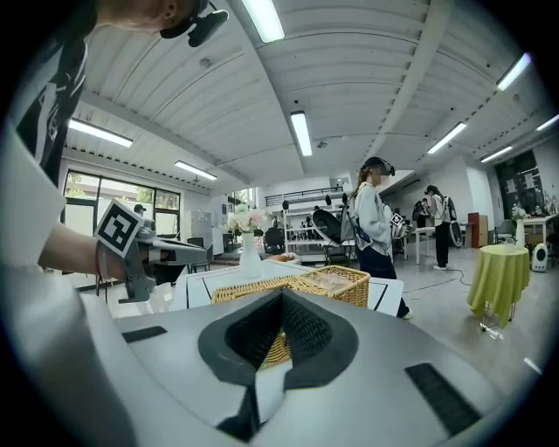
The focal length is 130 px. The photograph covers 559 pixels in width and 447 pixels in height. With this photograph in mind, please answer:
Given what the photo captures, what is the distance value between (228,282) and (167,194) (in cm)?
491.5

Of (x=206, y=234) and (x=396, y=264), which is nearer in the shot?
(x=396, y=264)

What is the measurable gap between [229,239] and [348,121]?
17.413 feet

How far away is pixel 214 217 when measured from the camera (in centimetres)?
485.9

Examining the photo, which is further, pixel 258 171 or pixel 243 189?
pixel 243 189

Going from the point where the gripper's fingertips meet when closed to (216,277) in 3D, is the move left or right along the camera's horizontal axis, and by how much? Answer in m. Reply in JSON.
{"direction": "left", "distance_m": 0.314}

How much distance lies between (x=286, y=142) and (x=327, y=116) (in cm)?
103.8

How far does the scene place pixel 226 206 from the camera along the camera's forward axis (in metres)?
5.18

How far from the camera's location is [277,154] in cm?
306.5

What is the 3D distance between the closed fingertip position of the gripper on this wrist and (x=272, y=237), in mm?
4085

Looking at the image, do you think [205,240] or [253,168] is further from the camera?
[205,240]

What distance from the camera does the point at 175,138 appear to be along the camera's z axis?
1.85 m

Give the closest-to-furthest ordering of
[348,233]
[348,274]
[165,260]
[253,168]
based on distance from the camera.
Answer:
[165,260] < [348,274] < [348,233] < [253,168]

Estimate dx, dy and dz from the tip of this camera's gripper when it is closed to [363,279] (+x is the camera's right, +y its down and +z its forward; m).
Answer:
(0.176, 0.060, 0.126)

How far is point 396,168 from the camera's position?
327.2 centimetres

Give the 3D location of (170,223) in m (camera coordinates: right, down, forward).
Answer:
(-3.760, -0.026, 3.689)

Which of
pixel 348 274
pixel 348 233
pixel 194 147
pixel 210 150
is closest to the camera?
pixel 348 274

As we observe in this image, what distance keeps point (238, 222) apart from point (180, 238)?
4.74 meters

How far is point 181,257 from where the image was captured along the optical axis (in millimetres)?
184

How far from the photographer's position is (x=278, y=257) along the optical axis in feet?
10.63

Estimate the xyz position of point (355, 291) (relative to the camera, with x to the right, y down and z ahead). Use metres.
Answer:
(0.143, 0.130, 0.221)

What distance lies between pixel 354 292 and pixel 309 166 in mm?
4169

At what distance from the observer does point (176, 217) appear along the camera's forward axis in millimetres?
3911

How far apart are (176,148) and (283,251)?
152.53 inches

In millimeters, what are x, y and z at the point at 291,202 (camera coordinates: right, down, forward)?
(279, -624, 3730)

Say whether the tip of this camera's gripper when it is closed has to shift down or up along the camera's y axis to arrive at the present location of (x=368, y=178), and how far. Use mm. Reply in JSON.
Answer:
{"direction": "up", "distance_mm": 448}

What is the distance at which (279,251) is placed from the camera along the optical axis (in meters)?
3.92
